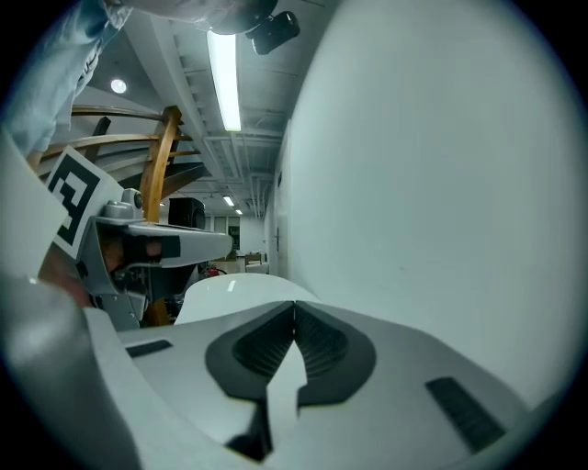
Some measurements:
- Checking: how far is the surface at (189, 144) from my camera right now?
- about 112.9 cm
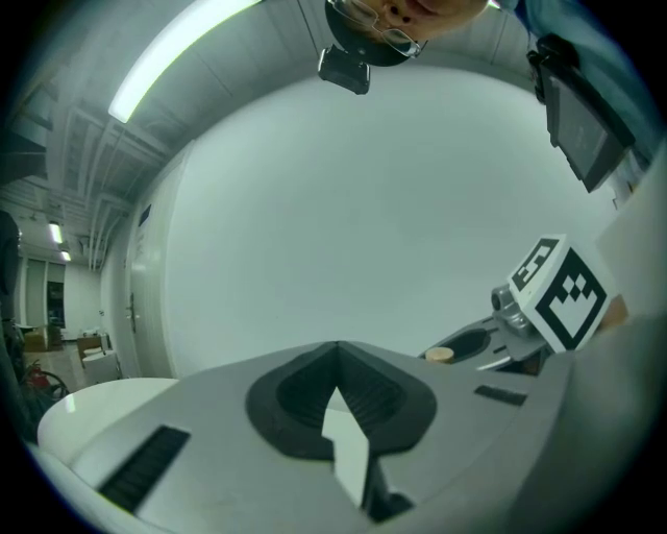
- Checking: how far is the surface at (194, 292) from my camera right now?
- about 40.1 cm
